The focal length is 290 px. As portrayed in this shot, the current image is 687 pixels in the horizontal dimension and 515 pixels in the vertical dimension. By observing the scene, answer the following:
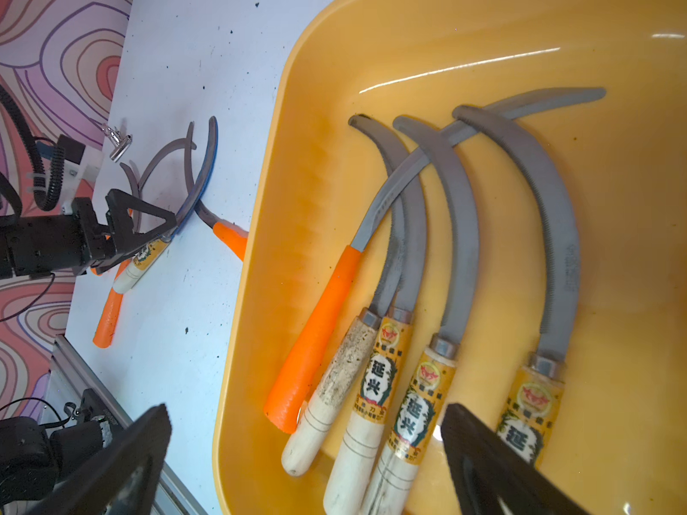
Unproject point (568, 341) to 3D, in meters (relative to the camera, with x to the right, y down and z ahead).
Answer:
(0.121, 0.043, 0.173)

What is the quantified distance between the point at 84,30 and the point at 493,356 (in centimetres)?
83.2

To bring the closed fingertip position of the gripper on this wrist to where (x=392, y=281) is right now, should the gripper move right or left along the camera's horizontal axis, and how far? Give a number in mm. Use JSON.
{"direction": "right", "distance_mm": 46}

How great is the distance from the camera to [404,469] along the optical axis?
0.185m

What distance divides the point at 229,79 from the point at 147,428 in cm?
39.7

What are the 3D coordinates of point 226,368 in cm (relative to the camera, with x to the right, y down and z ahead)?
(-8.9, 7.8, 20.7)

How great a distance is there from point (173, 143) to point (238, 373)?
35.9cm

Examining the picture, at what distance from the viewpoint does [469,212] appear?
201 millimetres

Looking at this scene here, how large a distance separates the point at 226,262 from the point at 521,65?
308 millimetres

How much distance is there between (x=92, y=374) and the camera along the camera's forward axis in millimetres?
454

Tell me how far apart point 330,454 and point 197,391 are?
0.190 metres

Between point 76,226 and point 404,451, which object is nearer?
point 404,451

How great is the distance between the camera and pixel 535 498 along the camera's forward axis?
6.3 centimetres

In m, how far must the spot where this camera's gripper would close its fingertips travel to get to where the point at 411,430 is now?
0.116

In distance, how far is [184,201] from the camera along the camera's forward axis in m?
0.367

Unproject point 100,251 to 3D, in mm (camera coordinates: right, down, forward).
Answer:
(-260, -6, 278)

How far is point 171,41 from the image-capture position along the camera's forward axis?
0.445 meters

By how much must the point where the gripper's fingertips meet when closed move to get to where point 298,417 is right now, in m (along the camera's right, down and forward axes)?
(-0.026, 0.068, 0.131)

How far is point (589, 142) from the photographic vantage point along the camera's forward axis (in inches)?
7.29

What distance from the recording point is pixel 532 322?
7.40 inches

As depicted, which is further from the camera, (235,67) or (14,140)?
(14,140)

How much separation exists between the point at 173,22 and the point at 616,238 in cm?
62.5

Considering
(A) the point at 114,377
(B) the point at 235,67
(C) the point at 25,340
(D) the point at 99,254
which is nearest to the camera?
(D) the point at 99,254

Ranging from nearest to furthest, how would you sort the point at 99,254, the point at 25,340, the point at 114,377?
the point at 99,254 → the point at 114,377 → the point at 25,340

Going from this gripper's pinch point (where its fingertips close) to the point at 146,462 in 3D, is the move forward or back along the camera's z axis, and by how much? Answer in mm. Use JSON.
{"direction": "back", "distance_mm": 19}

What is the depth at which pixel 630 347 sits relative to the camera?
169 millimetres

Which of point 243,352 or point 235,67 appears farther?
point 235,67
